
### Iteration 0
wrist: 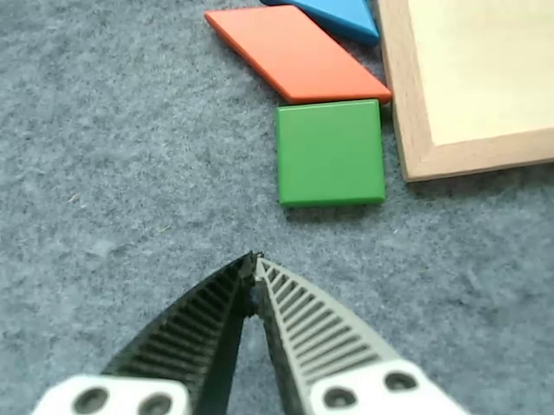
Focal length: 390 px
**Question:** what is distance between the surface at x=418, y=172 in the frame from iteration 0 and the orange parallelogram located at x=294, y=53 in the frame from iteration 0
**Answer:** ~5.9 cm


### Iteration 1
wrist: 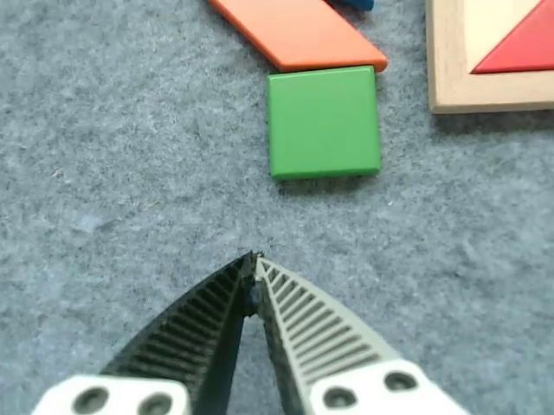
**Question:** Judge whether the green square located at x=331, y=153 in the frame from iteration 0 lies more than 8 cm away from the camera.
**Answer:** yep

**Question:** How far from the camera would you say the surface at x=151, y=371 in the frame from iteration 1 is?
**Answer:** ~8.1 cm

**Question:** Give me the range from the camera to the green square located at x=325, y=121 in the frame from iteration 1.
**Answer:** ~12.4 cm

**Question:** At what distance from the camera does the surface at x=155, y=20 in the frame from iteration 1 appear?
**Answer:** ~14.7 cm

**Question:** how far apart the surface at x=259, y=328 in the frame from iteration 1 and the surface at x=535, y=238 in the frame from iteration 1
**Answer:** ~9.2 cm

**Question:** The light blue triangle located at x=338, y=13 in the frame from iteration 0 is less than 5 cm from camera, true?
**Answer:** nope

